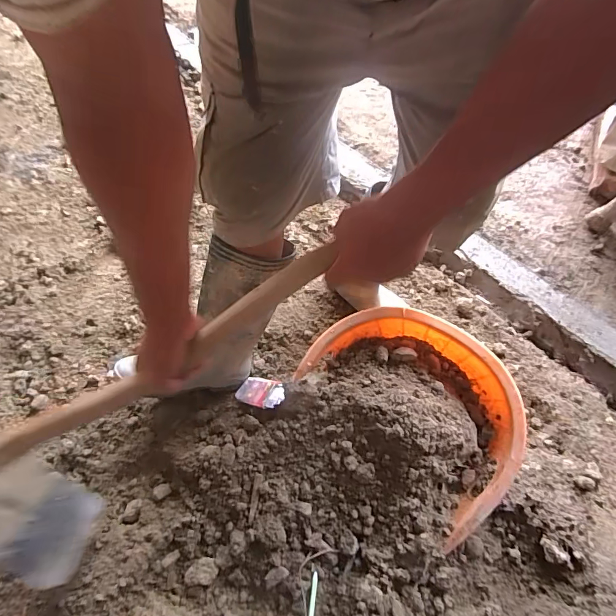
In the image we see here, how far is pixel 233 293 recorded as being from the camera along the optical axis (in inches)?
28.70

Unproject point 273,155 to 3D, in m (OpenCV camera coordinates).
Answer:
(-0.047, -0.204, 0.560)

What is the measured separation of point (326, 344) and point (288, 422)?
0.586 feet

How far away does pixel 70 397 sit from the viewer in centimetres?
88.1

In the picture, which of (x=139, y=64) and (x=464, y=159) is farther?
(x=464, y=159)

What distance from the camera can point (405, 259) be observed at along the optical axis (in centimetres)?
41.6

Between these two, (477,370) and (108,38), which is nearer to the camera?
(108,38)

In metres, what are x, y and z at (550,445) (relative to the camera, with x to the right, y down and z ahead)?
(0.506, 0.289, 0.850)

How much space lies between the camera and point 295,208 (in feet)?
2.16

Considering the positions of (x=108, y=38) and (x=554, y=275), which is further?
(x=554, y=275)

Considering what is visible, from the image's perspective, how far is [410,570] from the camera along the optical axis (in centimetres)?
68.9

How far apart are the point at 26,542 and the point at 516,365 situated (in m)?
1.01

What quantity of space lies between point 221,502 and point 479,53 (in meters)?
0.79

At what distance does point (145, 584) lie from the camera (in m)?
0.70

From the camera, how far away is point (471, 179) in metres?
0.36

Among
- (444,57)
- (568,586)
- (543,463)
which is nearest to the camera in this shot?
(444,57)

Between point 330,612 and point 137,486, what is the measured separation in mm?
435

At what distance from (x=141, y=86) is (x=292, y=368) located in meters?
0.69

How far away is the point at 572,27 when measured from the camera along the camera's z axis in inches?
11.42

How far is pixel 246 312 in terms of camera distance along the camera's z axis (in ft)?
1.56

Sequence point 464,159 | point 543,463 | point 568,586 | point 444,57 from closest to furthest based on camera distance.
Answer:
point 464,159 < point 444,57 < point 568,586 < point 543,463

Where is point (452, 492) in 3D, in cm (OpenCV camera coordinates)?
(27.7, 35.7, 77.4)

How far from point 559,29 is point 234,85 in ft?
1.12
